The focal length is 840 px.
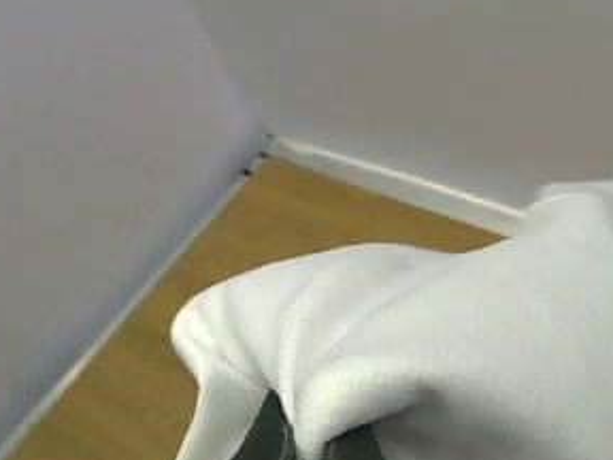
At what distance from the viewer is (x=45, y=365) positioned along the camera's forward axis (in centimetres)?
90.3

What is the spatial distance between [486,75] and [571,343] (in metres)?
0.563

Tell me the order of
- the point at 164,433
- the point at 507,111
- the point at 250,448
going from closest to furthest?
the point at 250,448, the point at 507,111, the point at 164,433

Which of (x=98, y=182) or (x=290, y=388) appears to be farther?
(x=98, y=182)

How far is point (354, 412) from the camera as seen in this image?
0.385 feet

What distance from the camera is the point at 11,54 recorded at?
78.5cm

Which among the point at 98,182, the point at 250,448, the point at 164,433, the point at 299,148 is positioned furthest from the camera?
the point at 299,148

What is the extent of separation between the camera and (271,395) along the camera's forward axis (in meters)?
0.135

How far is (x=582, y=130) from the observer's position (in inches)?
25.50

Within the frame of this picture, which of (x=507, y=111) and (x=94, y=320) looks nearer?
(x=507, y=111)

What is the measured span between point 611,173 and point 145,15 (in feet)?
1.608

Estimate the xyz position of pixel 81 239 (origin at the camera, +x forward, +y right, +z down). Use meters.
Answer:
(0.895, -0.235, 0.011)

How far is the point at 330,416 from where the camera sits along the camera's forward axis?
11.7 cm

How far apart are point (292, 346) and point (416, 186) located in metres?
0.740

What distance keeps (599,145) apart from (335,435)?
23.07 inches

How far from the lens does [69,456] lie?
2.624 ft

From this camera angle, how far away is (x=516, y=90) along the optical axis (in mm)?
663

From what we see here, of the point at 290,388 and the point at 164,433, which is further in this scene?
the point at 164,433

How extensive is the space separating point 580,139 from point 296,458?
600 millimetres

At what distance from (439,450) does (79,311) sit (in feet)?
2.734

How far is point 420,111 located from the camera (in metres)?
0.775

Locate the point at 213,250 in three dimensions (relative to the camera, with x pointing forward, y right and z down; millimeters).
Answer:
(910, -99, 23)

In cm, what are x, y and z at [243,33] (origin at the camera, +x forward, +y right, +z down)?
(88.1, -6.4, -20.1)
